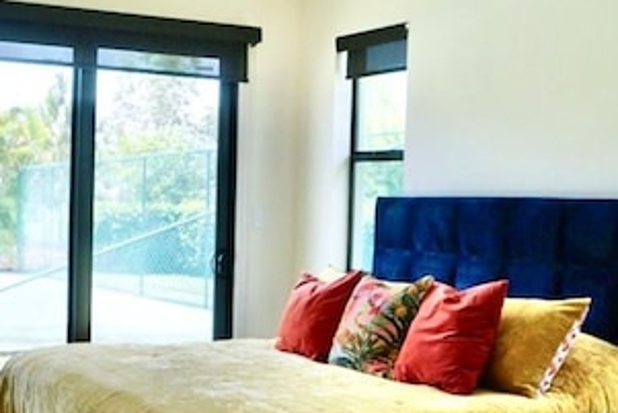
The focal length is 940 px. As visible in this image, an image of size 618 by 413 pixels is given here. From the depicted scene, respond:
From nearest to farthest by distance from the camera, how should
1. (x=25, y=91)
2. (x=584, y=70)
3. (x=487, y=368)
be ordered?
1. (x=487, y=368)
2. (x=584, y=70)
3. (x=25, y=91)

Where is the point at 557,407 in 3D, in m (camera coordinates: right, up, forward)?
(0.85, -0.69, 3.36)

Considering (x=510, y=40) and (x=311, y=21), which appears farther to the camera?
(x=311, y=21)

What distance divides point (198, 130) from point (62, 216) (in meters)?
1.04

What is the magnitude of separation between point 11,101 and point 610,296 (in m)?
3.28

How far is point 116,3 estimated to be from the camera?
5.43 m

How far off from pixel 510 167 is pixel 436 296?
1060 mm

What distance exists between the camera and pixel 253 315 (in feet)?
19.9

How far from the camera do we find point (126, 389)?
127 inches

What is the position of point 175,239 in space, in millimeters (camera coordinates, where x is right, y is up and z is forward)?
(-832, -204, 5818)

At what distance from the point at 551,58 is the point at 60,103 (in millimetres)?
2692

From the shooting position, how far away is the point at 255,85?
19.7 ft

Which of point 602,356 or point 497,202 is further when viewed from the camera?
point 497,202

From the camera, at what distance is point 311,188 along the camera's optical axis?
6.04 m

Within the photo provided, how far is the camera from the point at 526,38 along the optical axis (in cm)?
457

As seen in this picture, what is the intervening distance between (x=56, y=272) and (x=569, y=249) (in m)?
2.86

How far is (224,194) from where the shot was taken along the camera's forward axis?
5945 millimetres

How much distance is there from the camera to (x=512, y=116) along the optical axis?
15.2ft

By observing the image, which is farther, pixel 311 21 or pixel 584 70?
pixel 311 21

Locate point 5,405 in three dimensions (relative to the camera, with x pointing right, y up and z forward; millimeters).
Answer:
(-1277, -839, 3867)

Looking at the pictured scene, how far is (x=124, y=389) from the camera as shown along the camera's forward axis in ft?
10.6

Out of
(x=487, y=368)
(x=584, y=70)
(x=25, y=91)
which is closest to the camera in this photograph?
(x=487, y=368)

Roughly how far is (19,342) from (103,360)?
5.79 ft
